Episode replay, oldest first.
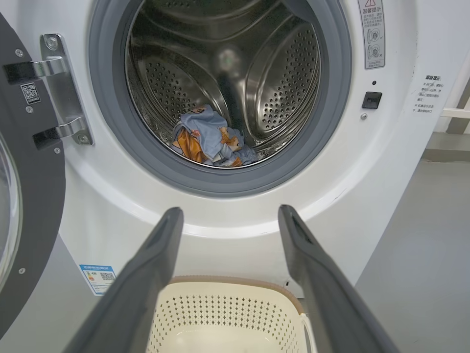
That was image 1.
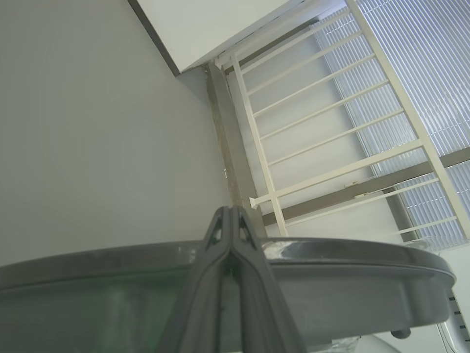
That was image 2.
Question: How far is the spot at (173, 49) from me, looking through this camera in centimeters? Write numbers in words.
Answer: One hundred eighteen centimetres.

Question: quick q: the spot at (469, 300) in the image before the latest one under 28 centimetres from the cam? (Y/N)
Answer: N.

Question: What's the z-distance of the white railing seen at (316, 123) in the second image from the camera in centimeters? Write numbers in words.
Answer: One hundred twenty centimetres.

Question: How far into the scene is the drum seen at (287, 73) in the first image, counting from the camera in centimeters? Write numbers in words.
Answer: Fifty-six centimetres.

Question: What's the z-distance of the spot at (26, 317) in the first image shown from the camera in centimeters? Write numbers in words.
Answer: Fifty centimetres.

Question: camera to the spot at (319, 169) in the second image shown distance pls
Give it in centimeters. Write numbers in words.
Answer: One hundred seventeen centimetres.

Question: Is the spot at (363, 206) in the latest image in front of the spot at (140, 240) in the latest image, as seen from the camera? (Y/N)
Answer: N.

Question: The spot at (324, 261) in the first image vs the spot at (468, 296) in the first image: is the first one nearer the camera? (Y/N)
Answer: Y.

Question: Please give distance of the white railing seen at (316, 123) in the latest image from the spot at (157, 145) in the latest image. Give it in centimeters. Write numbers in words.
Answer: Seventy-eight centimetres.

